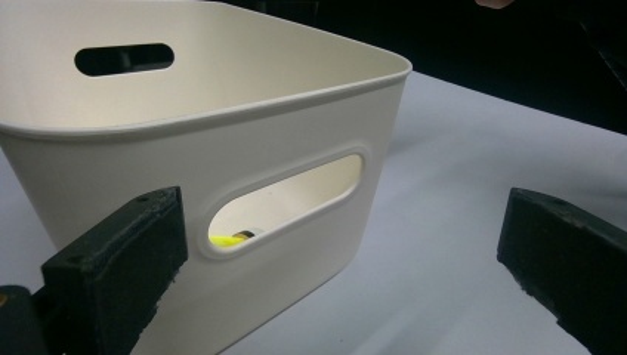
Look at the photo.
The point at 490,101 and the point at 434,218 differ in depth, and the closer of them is the point at 434,218.
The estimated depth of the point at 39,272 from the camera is 0.221 metres.
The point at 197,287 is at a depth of 0.141 metres.
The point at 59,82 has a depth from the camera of 0.270 metres.
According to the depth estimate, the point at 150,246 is 0.069 metres from the camera.
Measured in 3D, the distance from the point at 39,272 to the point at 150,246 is 0.222 metres.
